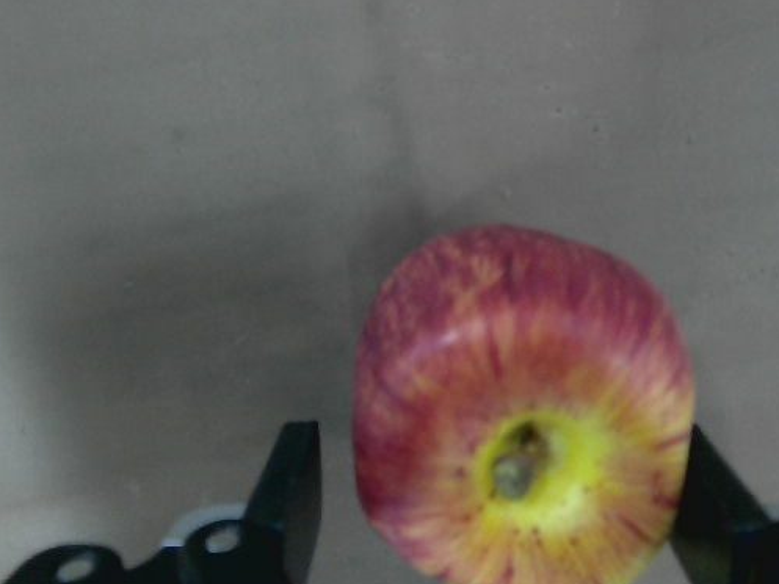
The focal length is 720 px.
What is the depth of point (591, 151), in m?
0.167
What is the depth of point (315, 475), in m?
0.130
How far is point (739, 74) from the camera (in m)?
0.165
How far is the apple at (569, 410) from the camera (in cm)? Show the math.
True span: about 5.5 cm
Edges: (355, 410), (692, 410)
Span in the image = 692 - 355 = 337 px
Depth = focal length * true span / span in the image = 720 * 5.5 / 337 = 11.8 cm
